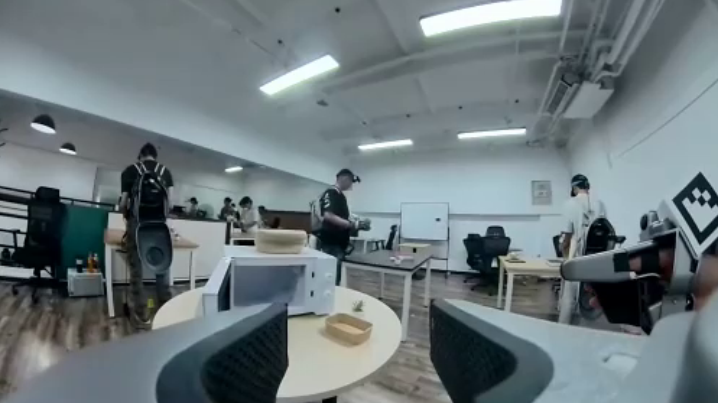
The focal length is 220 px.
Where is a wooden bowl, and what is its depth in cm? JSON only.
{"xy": [280, 241], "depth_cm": 85.9}
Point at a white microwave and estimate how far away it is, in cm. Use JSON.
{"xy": [269, 280], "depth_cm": 81.7}
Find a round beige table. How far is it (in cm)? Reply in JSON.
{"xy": [315, 360], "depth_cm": 55.1}
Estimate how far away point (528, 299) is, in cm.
285.8
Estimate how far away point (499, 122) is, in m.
3.985
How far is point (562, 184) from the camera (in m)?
4.038
